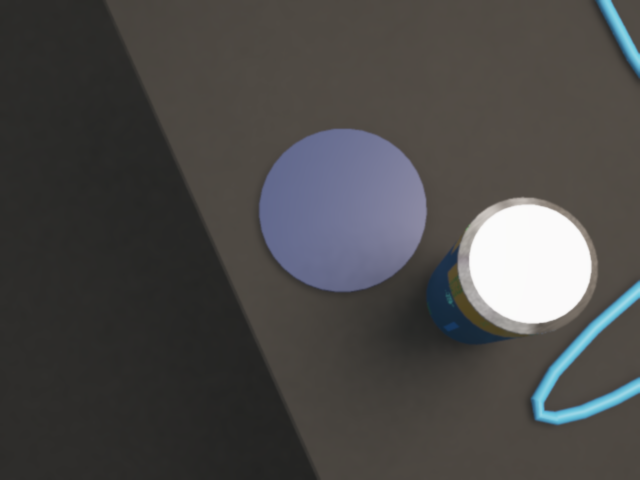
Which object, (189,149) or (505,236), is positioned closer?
(505,236)

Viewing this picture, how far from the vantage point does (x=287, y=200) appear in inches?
15.85

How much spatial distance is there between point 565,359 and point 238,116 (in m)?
0.236

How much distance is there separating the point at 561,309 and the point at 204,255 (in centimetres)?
84.7

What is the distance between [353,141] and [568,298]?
0.186m

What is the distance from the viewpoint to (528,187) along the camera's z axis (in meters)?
0.400

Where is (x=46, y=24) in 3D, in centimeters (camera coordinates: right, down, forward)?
(-45.9, -36.2, 114.6)

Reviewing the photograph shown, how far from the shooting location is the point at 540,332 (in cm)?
25.7

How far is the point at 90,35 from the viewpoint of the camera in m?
1.138

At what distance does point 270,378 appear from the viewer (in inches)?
40.10

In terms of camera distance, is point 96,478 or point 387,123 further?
point 96,478

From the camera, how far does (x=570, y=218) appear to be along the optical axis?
0.263 meters

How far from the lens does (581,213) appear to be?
1.298 feet

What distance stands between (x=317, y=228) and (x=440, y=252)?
2.86 inches

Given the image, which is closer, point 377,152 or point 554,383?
point 554,383

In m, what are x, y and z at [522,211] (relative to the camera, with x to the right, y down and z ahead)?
(0.078, -0.011, 0.262)

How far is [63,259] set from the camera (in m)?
1.070

